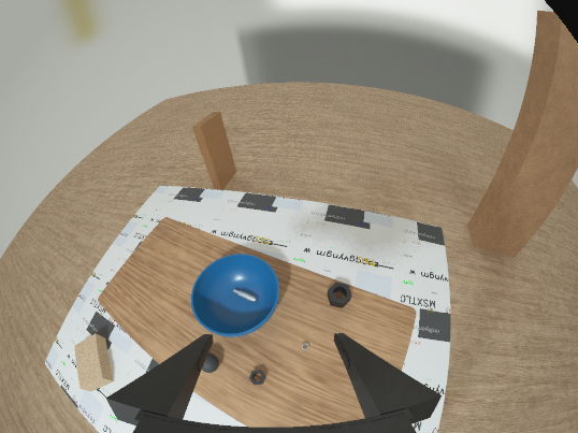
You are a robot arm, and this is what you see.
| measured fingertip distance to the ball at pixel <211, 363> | 188 mm |
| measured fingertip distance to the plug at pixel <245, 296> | 214 mm |
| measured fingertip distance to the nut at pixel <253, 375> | 181 mm |
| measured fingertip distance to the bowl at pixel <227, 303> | 229 mm |
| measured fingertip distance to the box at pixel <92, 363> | 361 mm |
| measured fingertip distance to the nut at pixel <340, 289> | 226 mm |
